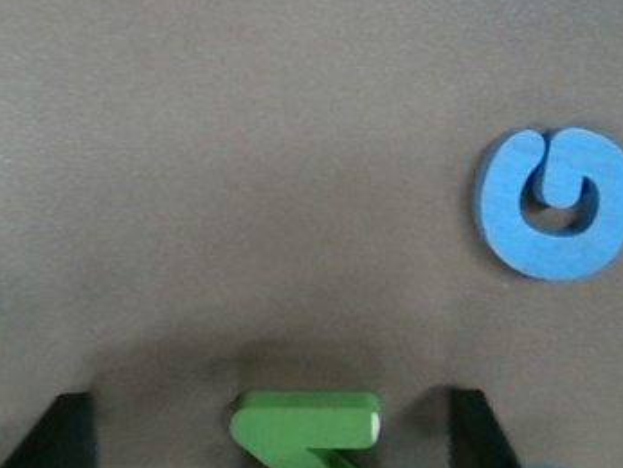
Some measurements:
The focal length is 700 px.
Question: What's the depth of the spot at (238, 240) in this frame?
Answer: about 15.1 centimetres

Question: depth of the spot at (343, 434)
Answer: about 15.4 centimetres

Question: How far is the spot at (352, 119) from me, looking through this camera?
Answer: about 14.5 centimetres

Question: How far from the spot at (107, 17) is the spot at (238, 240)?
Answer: about 5.4 centimetres

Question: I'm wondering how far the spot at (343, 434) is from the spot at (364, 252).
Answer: about 3.9 centimetres

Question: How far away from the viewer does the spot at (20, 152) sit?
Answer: about 14.8 centimetres

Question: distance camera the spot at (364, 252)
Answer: about 15.1 centimetres

